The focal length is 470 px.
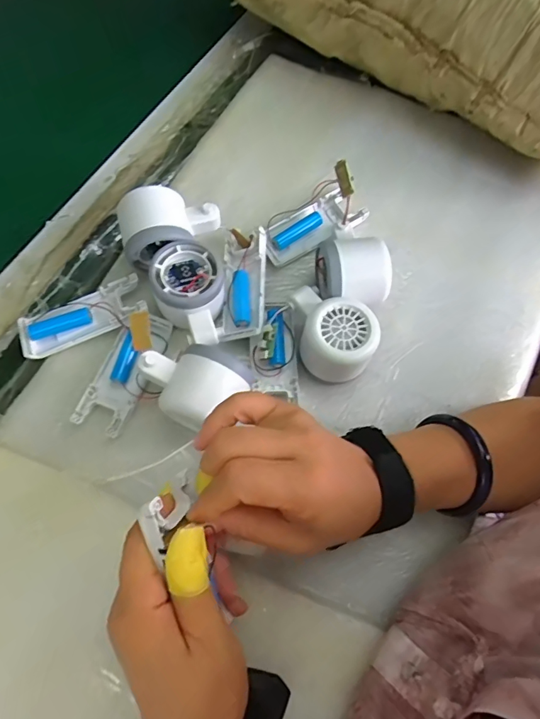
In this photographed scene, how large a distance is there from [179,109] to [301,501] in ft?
1.440

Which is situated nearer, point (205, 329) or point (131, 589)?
point (131, 589)

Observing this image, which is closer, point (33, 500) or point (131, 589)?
point (131, 589)

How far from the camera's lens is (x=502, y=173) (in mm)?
476

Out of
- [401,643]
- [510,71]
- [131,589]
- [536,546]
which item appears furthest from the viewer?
[510,71]

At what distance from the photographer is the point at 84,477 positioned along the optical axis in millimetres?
351

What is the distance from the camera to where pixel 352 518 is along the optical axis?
0.256 metres

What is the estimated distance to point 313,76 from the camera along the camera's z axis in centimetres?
51.8

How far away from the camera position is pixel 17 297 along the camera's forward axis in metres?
0.409

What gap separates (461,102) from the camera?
448 mm

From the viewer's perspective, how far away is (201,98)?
496 mm

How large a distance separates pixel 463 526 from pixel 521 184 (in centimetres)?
33.8

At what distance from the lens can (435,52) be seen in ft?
1.353

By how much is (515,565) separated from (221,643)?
16.9 cm

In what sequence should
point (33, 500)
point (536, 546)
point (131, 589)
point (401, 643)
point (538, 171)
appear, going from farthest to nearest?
point (538, 171) → point (33, 500) → point (401, 643) → point (536, 546) → point (131, 589)

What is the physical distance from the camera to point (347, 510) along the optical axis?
24.9 cm

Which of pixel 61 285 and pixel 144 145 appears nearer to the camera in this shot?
pixel 61 285

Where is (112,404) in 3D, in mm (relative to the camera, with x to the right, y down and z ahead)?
(-124, 36, 370)

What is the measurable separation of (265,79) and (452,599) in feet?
1.699

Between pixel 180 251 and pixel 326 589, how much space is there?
279 millimetres

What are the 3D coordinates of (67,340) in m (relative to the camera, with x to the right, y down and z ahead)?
(-0.168, -0.015, 0.387)

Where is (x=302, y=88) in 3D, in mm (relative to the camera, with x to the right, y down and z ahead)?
(36, -299, 516)

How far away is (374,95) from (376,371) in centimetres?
31.7
